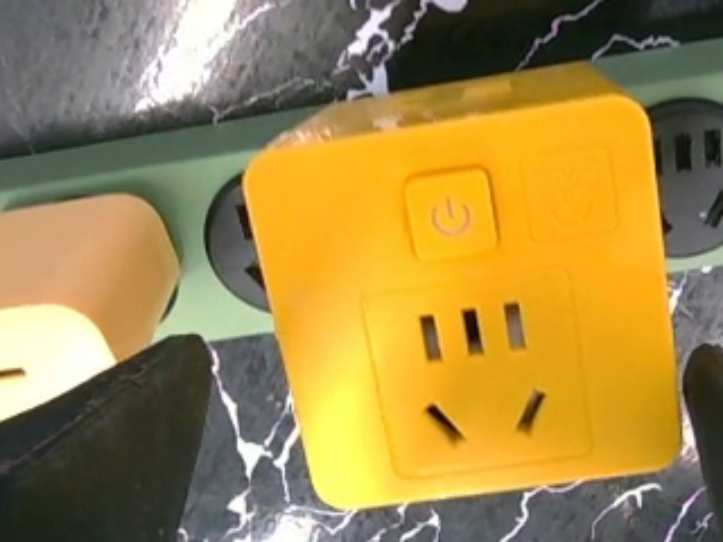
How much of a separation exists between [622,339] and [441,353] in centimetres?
2.8

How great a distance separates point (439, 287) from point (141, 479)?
4.9 centimetres

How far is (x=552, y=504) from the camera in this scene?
0.264m

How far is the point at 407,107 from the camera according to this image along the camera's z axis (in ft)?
0.474

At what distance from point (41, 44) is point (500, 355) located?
0.479 ft

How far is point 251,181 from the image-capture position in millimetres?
129

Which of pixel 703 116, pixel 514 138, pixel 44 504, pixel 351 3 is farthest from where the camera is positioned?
pixel 351 3

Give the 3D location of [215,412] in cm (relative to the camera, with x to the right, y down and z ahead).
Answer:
(-4.1, 4.1, 26.1)

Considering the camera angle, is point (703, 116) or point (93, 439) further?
point (703, 116)

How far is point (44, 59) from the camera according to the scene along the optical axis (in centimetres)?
22.0

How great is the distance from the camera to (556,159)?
0.123 meters

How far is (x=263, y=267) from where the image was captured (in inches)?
5.22

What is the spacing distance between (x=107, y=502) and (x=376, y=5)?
0.135 metres

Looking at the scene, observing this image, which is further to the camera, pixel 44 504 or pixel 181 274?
pixel 181 274

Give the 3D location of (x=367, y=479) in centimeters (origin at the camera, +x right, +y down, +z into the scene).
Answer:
(0.1, 3.4, 14.3)

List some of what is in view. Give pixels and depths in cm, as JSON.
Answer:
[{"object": "yellow cube plug", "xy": [468, 276], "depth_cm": 13.0}, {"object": "pale orange charger", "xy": [23, 312], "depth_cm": 16.1}]

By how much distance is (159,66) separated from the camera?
0.218 meters

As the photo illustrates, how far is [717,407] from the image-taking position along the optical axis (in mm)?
130
